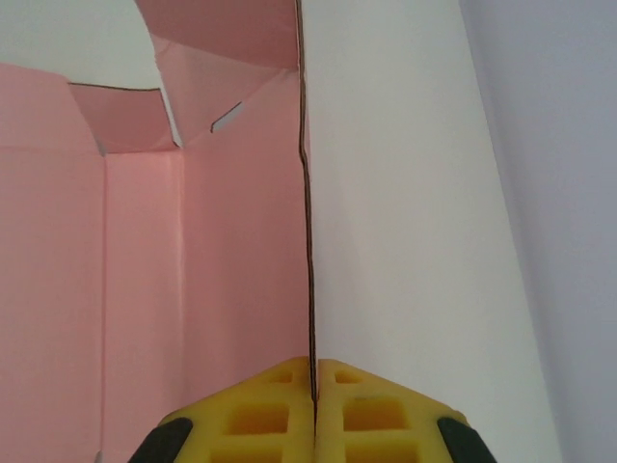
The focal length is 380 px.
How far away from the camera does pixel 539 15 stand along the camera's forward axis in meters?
0.453

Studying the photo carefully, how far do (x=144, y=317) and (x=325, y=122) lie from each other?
19.4 centimetres

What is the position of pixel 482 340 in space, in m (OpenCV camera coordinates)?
(0.179, 0.114, 0.389)

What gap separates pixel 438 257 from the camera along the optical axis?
365mm

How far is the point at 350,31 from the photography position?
0.339m

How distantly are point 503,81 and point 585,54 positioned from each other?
90 mm

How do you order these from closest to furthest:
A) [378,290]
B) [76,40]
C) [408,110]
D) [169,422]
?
[169,422] < [76,40] < [378,290] < [408,110]

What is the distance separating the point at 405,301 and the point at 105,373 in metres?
0.231

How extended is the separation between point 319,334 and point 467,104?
13.33 inches

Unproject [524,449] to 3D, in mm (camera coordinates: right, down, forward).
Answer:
(234, 237, 406)

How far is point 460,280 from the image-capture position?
382 mm

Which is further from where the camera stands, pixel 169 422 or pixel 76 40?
pixel 76 40

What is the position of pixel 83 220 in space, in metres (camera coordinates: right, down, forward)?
(-0.124, -0.006, 0.205)

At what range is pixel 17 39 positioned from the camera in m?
0.184

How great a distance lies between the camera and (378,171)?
331 mm

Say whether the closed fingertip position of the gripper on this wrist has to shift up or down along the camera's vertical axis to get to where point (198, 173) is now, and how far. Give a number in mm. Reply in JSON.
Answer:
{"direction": "up", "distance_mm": 70}

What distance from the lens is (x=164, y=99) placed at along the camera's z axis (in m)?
0.220

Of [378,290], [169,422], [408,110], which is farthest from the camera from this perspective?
[408,110]

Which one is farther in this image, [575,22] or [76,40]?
[575,22]

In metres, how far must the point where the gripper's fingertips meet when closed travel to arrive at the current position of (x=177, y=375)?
0.149

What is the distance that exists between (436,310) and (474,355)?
0.076 metres

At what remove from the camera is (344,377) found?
8.1 centimetres

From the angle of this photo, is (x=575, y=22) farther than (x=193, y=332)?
Yes

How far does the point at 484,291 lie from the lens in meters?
0.406

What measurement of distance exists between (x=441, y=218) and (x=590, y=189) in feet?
0.686

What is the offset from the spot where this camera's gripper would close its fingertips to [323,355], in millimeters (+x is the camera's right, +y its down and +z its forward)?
(8, 52, 173)

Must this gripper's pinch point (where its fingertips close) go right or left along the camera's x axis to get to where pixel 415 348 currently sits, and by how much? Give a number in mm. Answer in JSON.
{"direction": "right", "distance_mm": 90}
